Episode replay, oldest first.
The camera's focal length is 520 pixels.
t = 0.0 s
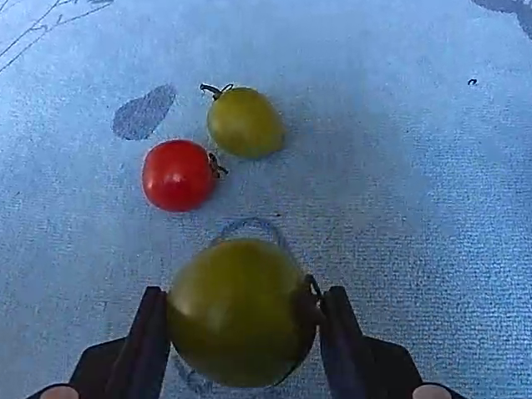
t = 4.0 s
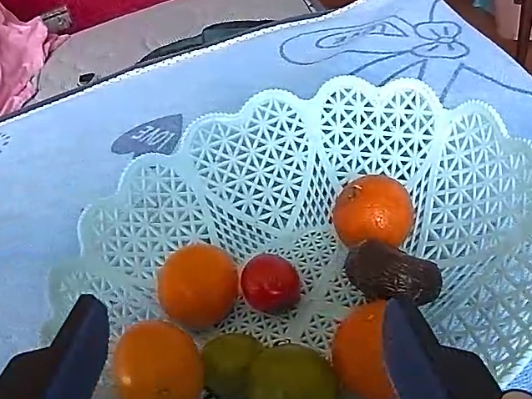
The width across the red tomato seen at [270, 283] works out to 28 mm.
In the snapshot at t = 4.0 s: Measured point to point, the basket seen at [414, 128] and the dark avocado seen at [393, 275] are 90 mm apart.
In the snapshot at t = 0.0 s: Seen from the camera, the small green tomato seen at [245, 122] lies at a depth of 202 mm.
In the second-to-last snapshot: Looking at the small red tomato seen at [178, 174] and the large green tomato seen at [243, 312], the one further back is the small red tomato.
